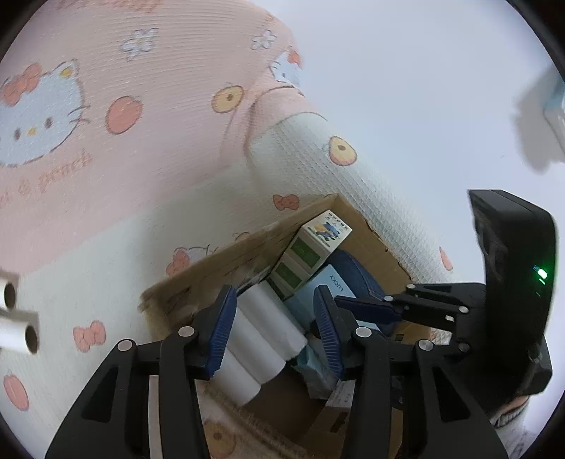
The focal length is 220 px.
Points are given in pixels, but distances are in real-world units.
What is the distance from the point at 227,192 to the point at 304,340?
32.9 cm

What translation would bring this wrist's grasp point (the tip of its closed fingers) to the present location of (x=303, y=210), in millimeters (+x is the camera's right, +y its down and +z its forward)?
(28, -63, 116)

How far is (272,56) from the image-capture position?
0.339 meters

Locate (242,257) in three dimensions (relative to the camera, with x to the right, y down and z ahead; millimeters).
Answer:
(-32, 20, 193)

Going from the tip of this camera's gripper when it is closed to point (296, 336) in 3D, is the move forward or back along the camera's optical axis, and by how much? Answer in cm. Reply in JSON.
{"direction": "forward", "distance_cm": 10.3}

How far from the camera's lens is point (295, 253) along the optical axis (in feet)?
0.907

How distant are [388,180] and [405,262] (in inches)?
5.50

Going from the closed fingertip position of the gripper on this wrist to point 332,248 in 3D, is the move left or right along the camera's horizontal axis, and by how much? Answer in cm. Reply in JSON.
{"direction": "right", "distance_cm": 6.4}

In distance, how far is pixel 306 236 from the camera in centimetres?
26.1

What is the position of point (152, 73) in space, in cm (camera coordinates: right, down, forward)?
(-19.9, -25.4, 22.7)

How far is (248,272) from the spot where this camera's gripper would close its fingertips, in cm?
10.6

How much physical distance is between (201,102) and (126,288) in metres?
0.345

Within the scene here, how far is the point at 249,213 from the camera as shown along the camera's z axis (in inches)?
17.51

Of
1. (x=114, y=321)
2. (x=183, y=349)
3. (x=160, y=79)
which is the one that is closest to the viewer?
(x=183, y=349)

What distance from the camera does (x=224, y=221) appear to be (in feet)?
1.352

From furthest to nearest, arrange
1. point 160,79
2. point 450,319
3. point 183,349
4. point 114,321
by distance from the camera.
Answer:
point 160,79, point 114,321, point 450,319, point 183,349

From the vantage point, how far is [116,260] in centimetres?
26.0

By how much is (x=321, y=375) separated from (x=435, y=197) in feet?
1.220

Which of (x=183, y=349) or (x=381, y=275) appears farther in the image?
(x=381, y=275)

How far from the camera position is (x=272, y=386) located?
25.7cm

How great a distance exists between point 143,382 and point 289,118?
0.396 m

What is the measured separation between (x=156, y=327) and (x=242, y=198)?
1.199 ft

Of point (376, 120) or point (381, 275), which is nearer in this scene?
point (381, 275)

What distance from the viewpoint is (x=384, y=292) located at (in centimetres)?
30.7

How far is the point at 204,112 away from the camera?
35.4 cm

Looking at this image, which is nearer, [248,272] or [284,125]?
[248,272]

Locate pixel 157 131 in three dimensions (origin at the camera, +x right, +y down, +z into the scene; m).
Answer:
(-0.212, -0.181, 0.306)
